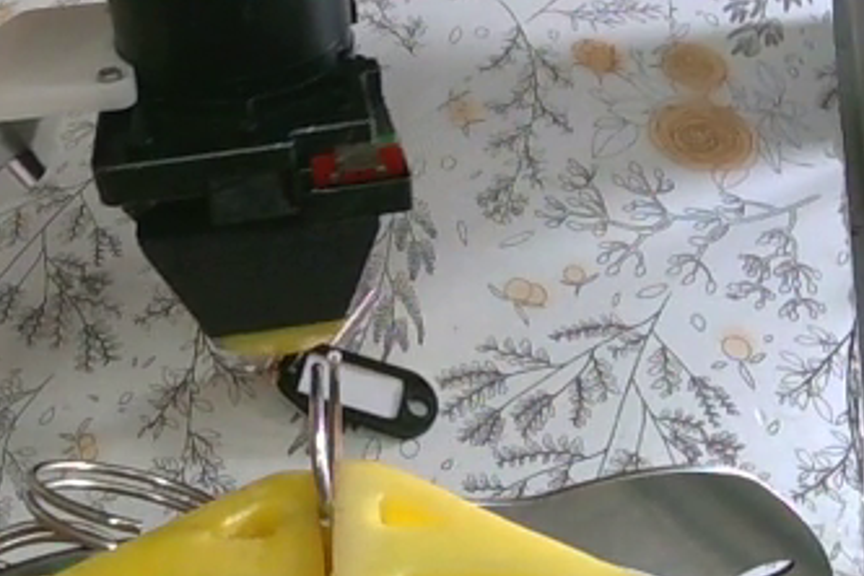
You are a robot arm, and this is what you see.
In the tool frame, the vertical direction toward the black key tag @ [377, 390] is down.
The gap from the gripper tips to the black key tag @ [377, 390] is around 0.212 meters.
